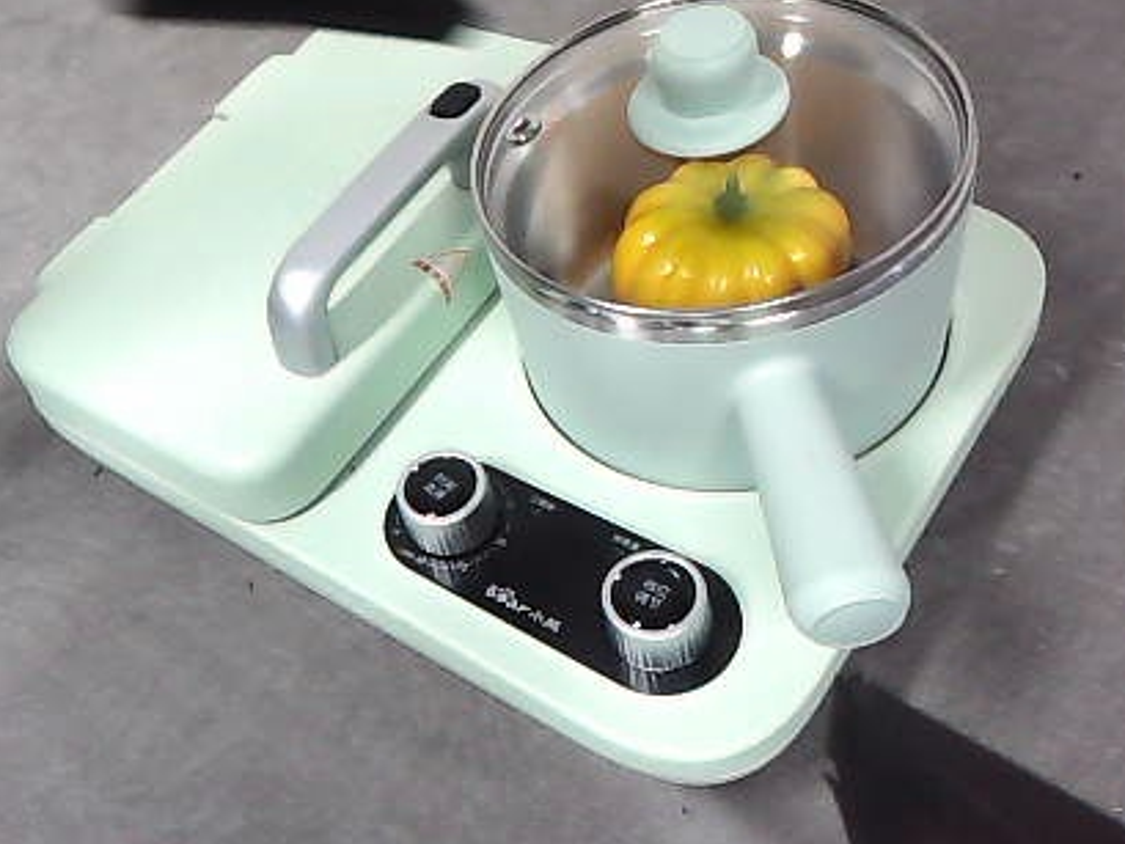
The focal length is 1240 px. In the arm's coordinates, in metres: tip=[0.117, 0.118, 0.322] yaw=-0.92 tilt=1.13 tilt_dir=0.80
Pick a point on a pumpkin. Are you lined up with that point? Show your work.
Pumpkin: at (733, 237)
Spot straight below the gripper: below the picture
Error right in the picture: about 0.062 m
Error up in the picture: about 0.272 m
Picture right, in the arm's axes = (cos(yaw), sin(yaw)) = (cos(-0.92), sin(-0.92)) = (0.606, -0.796)
Picture up, in the arm's axes = (-sin(yaw), cos(yaw)) = (0.796, 0.606)
Move = error right * picture right + error up * picture up = 0.062 * (0.606, -0.796) + 0.272 * (0.796, 0.606) = (0.254, 0.115) m
Target = tip + move = (0.117, 0.118) + (0.254, 0.115) = (0.371, 0.233) m
Length of the move = sqrt(0.254^2 + 0.115^2) = 0.279 m
Lined up (within 0.02 m)? 0.279 >= 0.02, so no
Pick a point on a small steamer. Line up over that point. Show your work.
Small steamer: at (705, 416)
Spot straight below the gripper: below the picture
Error right in the picture: about 0.041 m
Error up in the picture: about 0.207 m
Picture right, in the arm's axes = (cos(yaw), sin(yaw)) = (cos(-0.92), sin(-0.92)) = (0.606, -0.796)
Picture up, in the arm's axes = (-sin(yaw), cos(yaw)) = (0.796, 0.606)
Move = error right * picture right + error up * picture up = 0.041 * (0.606, -0.796) + 0.207 * (0.796, 0.606) = (0.190, 0.093) m
Target = tip + move = (0.117, 0.118) + (0.190, 0.093) = (0.307, 0.211) m
Length of the move = sqrt(0.190^2 + 0.093^2) = 0.212 m
Lined up before moving (within 0.02 m)? 0.212 >= 0.02, so no
